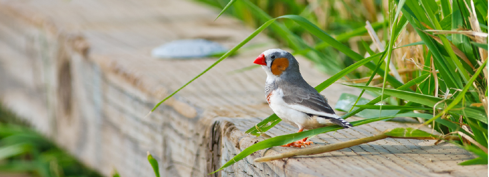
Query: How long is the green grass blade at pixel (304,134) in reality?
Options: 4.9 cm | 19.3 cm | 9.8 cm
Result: 19.3 cm
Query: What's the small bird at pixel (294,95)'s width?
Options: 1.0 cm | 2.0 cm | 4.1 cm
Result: 4.1 cm
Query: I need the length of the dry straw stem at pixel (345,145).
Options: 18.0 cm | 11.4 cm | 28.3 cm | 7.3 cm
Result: 18.0 cm
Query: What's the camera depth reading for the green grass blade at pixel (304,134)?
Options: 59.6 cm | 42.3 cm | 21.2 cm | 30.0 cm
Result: 59.6 cm
